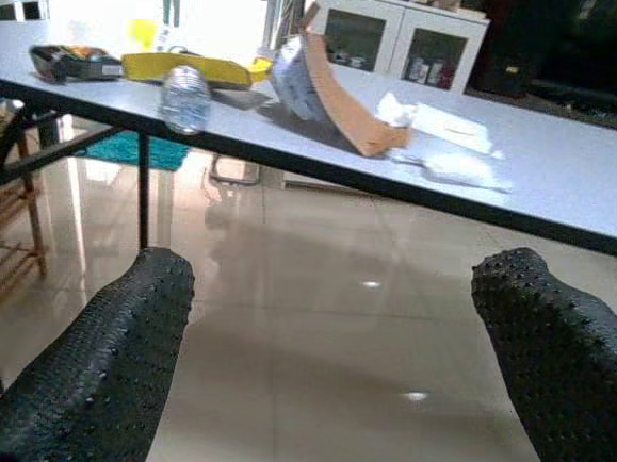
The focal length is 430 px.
Along the camera's viewing axis, pixel (142, 234) is 113.3cm out.
Pixel (436, 75) sits 157.7cm from the camera.
Between pixel (269, 363) and pixel (301, 60), the one that comes first in depth is pixel (301, 60).
